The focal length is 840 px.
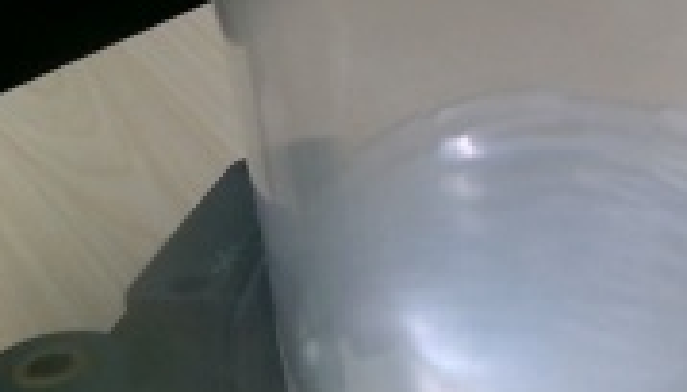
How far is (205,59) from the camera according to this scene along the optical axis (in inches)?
18.22

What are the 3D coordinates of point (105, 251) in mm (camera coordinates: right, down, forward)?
(-95, 22, 363)

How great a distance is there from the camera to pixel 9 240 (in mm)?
381

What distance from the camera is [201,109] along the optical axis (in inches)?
16.84

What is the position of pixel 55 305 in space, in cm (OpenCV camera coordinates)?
(-10.8, 4.1, 34.6)

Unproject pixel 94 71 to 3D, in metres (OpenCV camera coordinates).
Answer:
(-0.131, -0.068, 0.474)

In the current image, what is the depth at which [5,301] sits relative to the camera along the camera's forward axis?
35.4 cm

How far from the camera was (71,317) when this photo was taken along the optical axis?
0.340 metres

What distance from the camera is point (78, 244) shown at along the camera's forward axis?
371mm

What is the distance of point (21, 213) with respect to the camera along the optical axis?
395 millimetres

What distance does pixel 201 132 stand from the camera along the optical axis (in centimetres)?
41.3

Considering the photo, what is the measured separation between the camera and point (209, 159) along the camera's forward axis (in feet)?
1.302
